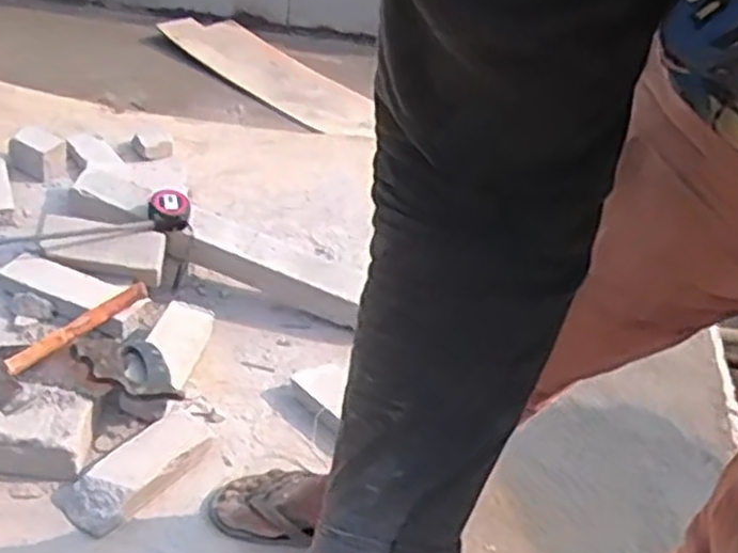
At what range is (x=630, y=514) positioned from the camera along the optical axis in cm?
130.5

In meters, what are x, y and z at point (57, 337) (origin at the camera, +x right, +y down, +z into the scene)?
(-0.468, 0.093, 1.161)

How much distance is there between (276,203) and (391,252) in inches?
55.85

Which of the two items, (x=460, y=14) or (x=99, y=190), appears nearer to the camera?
(x=460, y=14)

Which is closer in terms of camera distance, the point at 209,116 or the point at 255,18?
the point at 209,116

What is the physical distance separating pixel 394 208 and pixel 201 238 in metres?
1.063

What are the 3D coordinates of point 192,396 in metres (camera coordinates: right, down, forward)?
(-0.280, 0.191, 1.250)

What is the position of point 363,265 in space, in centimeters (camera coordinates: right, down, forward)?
(-1.3, -2.2, 157.0)

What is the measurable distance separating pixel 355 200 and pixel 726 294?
4.223 ft

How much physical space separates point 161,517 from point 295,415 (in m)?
0.274

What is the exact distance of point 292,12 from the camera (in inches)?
106.58

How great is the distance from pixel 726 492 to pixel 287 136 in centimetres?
160.1

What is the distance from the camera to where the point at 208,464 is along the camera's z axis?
114.2 centimetres

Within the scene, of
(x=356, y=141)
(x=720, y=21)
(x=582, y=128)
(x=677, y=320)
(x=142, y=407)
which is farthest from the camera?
(x=356, y=141)

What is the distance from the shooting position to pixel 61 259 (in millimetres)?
1326

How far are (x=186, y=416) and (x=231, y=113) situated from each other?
120.4 centimetres

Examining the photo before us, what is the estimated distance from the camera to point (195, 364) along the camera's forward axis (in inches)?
51.05

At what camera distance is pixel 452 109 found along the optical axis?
12.42 inches

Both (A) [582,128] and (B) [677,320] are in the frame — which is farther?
(B) [677,320]

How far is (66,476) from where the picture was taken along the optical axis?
1087mm

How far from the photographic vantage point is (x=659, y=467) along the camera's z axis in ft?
4.499

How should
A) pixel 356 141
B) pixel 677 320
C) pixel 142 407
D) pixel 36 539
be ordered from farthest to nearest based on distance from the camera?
pixel 356 141, pixel 142 407, pixel 36 539, pixel 677 320

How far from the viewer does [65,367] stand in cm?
114.6
